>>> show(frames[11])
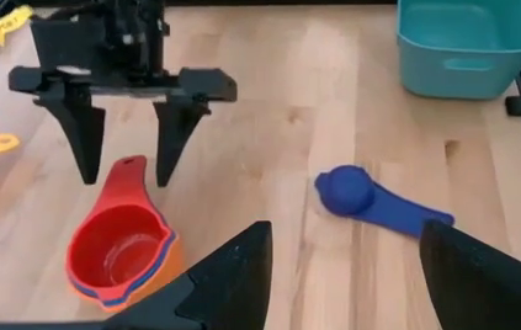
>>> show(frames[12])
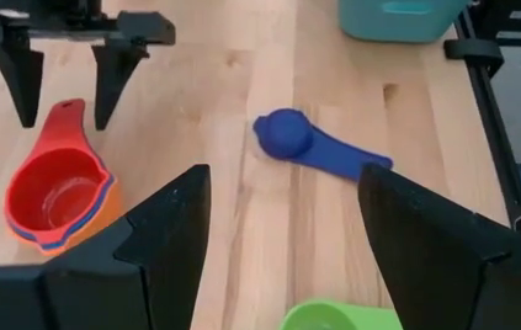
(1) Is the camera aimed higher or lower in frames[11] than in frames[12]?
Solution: higher
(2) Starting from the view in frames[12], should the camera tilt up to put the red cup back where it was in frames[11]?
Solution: yes
